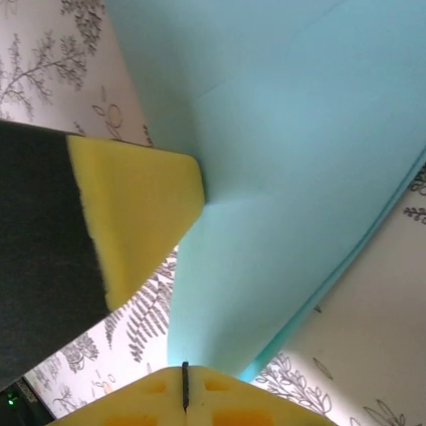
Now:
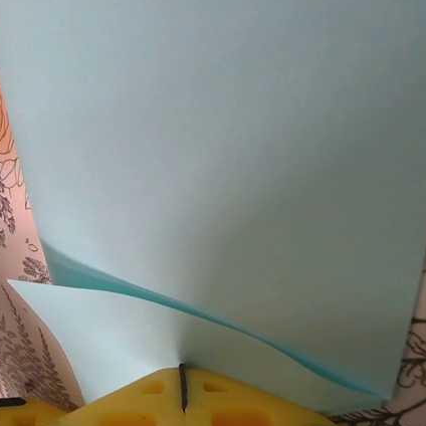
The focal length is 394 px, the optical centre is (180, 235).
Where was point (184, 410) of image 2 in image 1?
on the gripper
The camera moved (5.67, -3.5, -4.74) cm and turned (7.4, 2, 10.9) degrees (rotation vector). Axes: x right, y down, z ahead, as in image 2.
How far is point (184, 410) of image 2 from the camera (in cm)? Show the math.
In image 1: it moves with the camera, so can't triangulate
Depth by eye ≈ 6.9 cm
